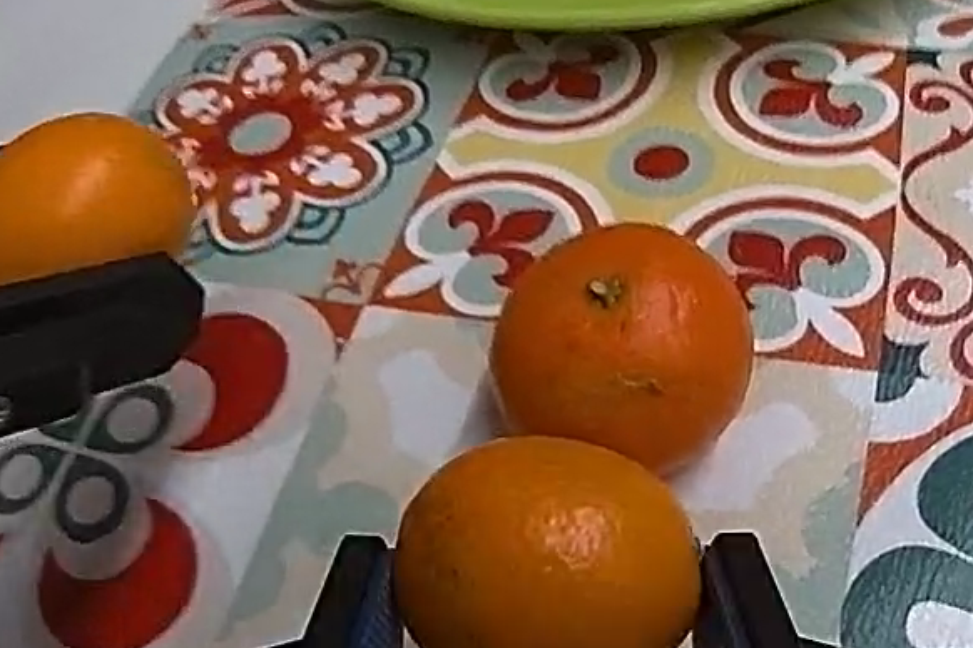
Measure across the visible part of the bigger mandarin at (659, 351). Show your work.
Actual size: about 3.9 cm
Endpoints: (503, 304), (749, 379)
Size in the image = sqrt((749 - 503)^2 + (379 - 304)^2) = 257 px
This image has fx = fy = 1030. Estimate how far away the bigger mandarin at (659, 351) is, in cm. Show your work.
Depth = focal length * actual size / size in the image = 1030 * 3.9 / 257 = 15.6 cm
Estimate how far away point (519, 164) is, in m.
0.222
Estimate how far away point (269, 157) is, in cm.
24.0
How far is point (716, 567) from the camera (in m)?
0.108
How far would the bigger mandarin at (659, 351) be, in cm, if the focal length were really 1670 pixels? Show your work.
Depth = focal length * actual size / size in the image = 1670 * 3.9 / 257 = 25.3 cm
